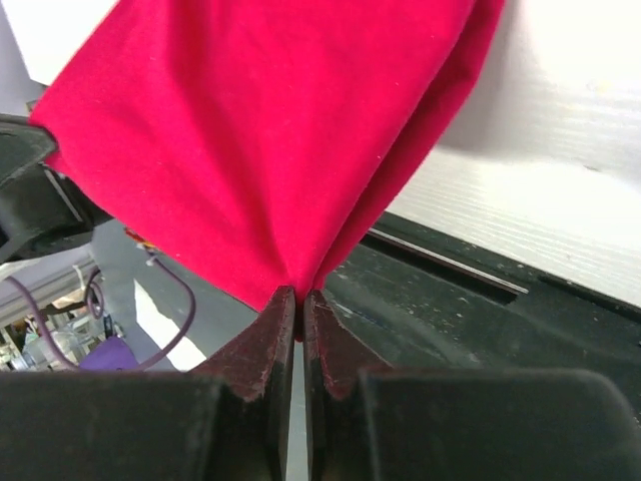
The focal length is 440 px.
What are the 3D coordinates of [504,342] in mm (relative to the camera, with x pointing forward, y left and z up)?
(240, -100, -56)

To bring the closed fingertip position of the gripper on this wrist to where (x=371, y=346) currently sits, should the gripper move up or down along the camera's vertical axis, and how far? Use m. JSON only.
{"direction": "down", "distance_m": 0.059}

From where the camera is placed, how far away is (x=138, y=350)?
77.2 centimetres

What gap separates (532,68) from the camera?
6.83 inches

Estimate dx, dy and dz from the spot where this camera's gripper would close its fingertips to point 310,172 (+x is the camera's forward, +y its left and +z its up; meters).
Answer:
(0.029, -0.004, 0.046)

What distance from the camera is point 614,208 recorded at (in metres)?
0.175

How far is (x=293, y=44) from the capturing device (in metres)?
0.205

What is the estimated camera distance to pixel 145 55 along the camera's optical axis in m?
0.222

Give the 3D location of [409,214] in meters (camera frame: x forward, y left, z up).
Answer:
(0.246, -0.050, 0.014)

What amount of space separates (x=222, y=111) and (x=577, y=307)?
0.193 m

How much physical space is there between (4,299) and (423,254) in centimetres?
58.7

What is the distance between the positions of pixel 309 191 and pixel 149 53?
12.5 centimetres

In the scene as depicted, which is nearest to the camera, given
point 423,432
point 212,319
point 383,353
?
point 423,432

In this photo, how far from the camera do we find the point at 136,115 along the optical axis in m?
0.223

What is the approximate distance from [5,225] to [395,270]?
0.349 m

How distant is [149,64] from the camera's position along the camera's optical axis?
0.221 metres

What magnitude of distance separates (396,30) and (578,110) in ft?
0.258

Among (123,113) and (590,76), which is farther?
(123,113)

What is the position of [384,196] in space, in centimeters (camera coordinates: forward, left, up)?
(16.8, -2.4, 1.7)

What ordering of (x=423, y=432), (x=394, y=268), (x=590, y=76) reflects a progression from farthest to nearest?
1. (x=394, y=268)
2. (x=590, y=76)
3. (x=423, y=432)

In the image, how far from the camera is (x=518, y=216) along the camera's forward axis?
0.203 m

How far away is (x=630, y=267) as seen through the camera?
0.592 feet

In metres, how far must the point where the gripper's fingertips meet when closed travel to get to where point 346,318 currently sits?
0.181

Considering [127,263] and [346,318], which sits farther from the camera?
[127,263]

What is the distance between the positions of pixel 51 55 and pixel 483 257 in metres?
0.552

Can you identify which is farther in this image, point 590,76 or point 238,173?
point 238,173

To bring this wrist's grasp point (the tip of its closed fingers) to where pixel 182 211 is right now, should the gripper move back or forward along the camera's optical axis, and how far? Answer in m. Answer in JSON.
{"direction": "forward", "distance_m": 0.054}
